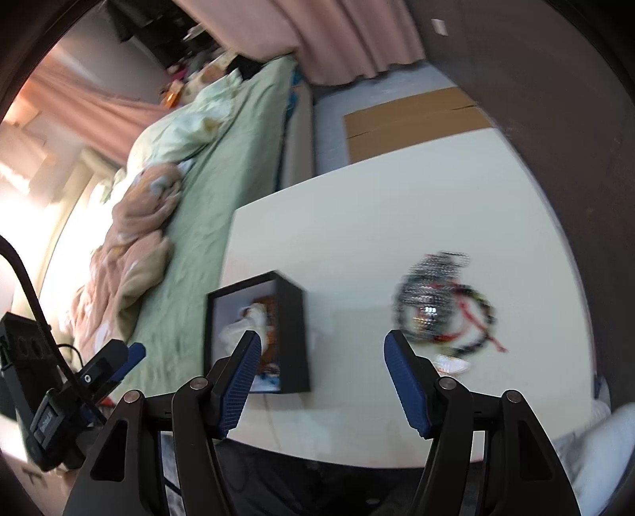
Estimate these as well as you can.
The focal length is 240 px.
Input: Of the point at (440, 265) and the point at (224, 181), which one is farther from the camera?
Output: The point at (224, 181)
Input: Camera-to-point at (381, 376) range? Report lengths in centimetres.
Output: About 20.0 centimeters
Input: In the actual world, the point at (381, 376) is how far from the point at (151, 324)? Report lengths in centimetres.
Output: About 46.1 centimeters
